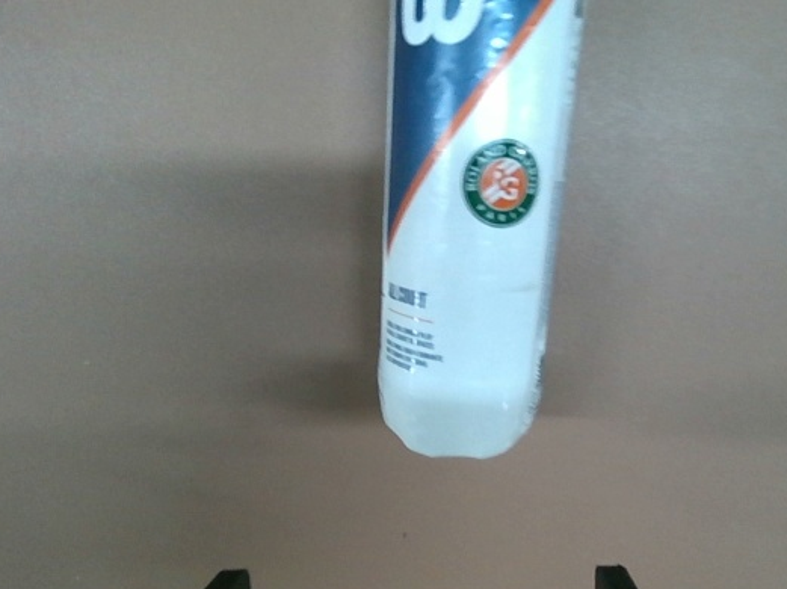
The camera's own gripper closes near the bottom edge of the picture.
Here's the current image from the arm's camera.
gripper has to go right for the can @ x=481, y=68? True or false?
True.

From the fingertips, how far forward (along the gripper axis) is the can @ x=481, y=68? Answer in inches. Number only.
2.0

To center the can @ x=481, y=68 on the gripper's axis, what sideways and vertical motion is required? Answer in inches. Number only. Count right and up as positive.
[0.7, 6.1]

